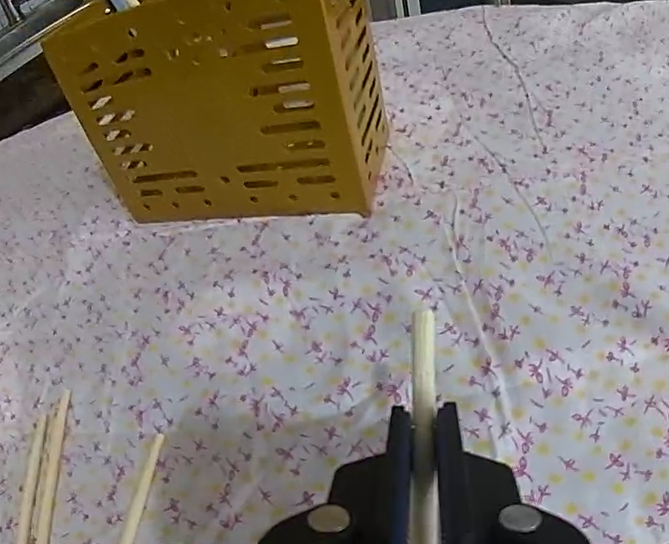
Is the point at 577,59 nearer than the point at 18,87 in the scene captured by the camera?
Yes

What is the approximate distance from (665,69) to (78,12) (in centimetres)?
37.5

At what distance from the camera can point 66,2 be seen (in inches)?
37.69

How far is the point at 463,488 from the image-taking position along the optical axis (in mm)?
80

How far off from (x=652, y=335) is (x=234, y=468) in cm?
17.2

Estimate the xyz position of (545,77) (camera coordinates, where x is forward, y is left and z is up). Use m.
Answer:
(0.301, -0.134, 0.130)

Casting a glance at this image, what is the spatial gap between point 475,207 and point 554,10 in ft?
0.834

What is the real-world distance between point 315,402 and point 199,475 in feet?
0.183

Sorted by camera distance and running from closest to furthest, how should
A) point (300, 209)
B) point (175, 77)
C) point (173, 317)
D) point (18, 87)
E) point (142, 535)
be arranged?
point (142, 535), point (175, 77), point (173, 317), point (300, 209), point (18, 87)

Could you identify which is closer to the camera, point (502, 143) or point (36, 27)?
point (502, 143)

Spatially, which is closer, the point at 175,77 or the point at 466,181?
the point at 175,77

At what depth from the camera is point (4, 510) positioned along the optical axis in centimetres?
19.5

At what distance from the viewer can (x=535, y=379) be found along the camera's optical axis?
17.8cm

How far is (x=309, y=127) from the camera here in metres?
0.229

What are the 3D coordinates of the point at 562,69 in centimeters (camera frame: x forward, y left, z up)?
(30.4, -14.8, 13.8)

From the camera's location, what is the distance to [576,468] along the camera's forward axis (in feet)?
0.503

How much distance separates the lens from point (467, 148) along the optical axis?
0.896ft

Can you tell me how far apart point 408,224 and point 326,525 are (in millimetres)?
188

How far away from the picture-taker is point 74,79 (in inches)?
8.98

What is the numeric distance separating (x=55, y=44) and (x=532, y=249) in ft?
0.825

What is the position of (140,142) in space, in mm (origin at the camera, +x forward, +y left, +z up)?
(254, 104, 68)

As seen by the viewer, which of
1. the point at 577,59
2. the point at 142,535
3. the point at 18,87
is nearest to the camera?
the point at 142,535

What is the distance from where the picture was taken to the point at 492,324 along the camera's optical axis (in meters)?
0.198
